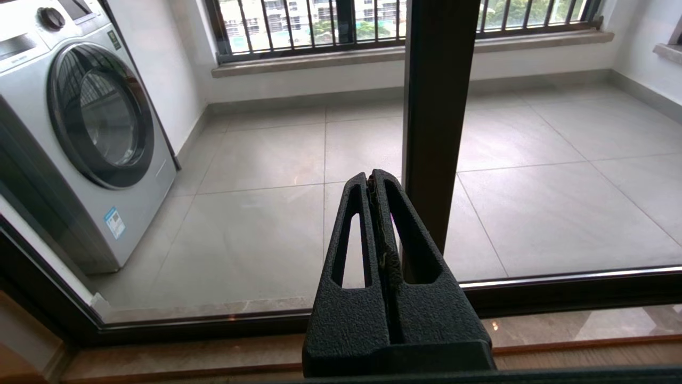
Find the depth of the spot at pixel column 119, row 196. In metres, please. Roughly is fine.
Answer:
~1.16 meters.
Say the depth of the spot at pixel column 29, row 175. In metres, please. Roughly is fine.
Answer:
~0.93 meters.
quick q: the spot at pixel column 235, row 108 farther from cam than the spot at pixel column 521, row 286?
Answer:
Yes.
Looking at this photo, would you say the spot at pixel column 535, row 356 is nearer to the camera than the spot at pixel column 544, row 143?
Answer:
Yes.
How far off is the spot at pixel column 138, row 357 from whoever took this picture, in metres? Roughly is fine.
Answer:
~0.95 meters.
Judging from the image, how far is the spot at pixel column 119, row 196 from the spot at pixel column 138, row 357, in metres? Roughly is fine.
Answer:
~0.54 meters.
